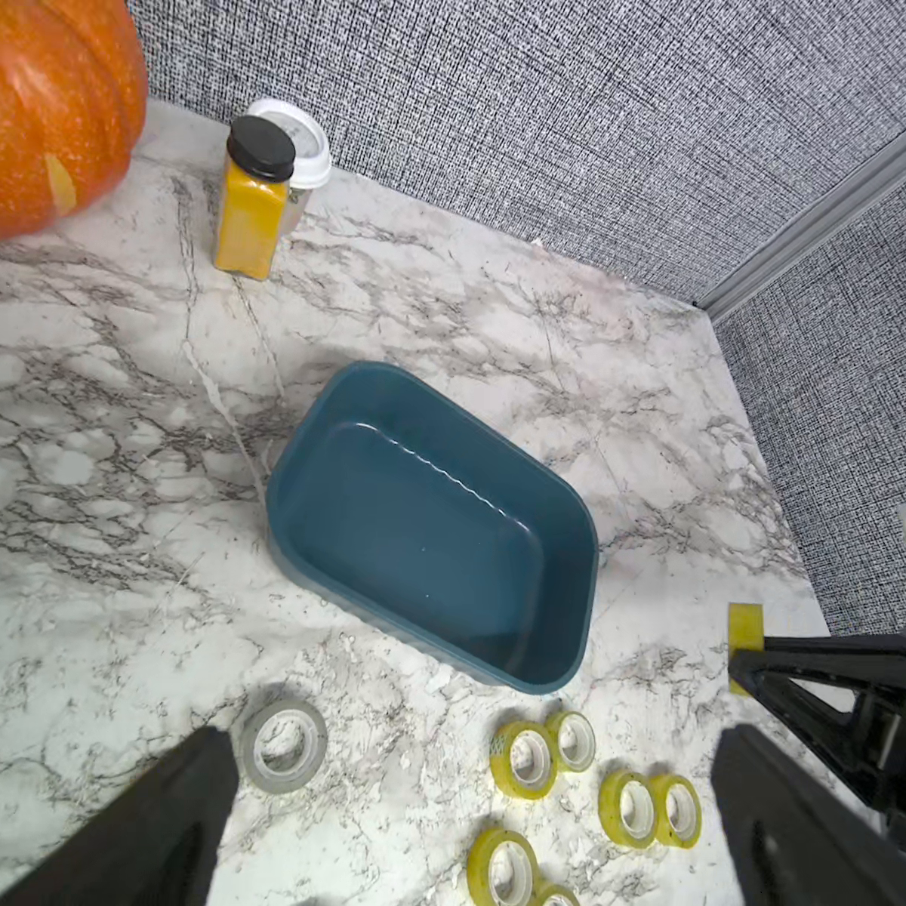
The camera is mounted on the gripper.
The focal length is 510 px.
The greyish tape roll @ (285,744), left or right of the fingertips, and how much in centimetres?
I'd say 10.8 centimetres to the left.

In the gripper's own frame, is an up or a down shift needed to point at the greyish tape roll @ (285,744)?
Move the gripper down.

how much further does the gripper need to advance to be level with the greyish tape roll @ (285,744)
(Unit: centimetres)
13.8 centimetres from the fingertips.

